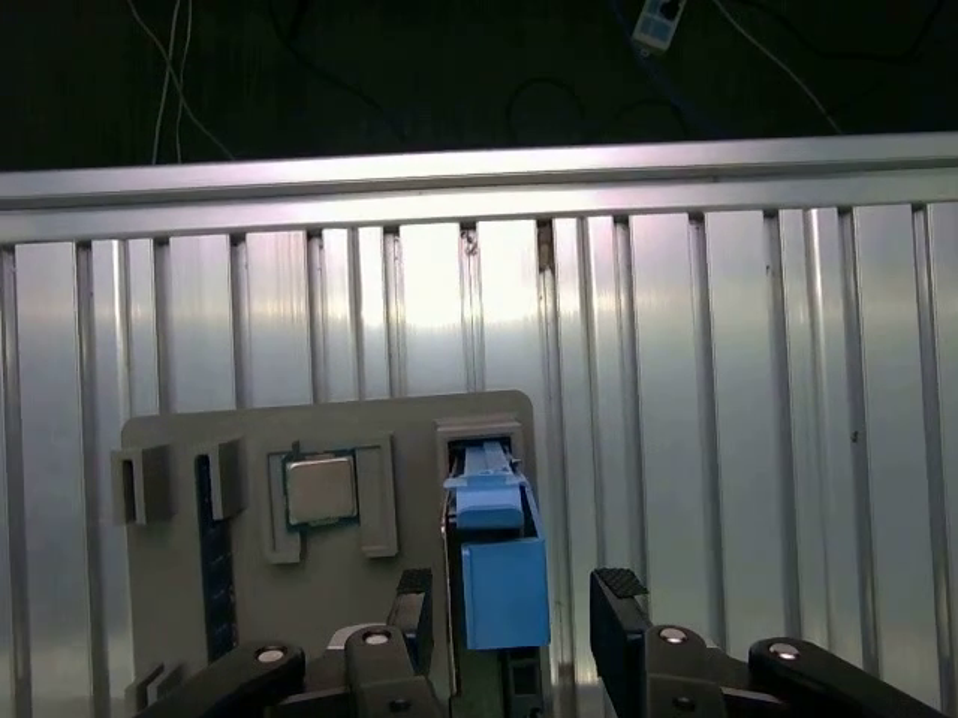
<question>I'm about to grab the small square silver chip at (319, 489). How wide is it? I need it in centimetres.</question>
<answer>3.3 cm.</answer>
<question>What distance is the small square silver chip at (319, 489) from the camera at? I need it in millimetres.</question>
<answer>287 mm.</answer>
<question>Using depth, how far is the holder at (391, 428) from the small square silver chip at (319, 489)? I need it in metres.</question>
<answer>0.045 m.</answer>
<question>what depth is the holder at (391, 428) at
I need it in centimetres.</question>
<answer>29.7 cm.</answer>
